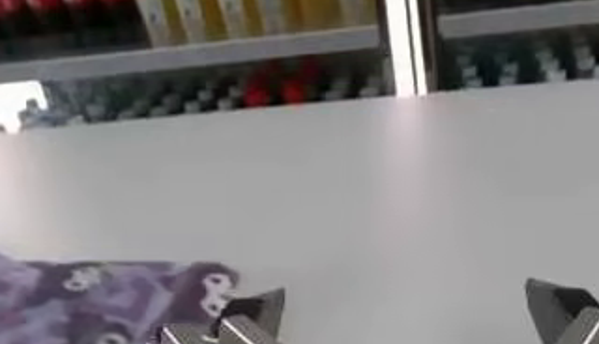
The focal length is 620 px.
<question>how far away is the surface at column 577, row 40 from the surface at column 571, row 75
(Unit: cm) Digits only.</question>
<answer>13.4</answer>
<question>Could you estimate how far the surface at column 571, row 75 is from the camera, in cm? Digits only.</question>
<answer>107.4</answer>
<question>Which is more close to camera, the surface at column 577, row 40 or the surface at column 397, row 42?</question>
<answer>surface at column 397, row 42</answer>
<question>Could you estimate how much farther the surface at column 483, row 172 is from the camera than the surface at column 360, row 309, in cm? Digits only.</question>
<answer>9.1</answer>
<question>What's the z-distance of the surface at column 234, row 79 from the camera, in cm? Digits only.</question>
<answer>140.5</answer>
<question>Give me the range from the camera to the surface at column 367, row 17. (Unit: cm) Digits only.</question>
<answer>105.9</answer>
